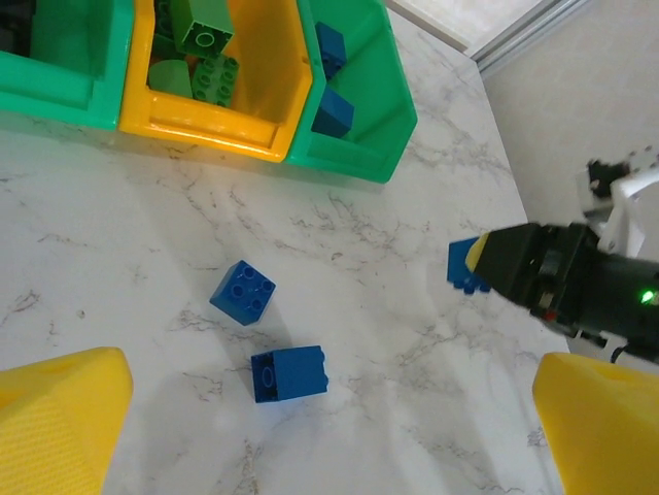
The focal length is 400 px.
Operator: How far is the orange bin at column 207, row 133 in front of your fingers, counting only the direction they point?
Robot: 8.1 in
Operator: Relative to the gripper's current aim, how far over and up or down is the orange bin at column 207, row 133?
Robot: Left: 3.4 in; up: 0.2 in
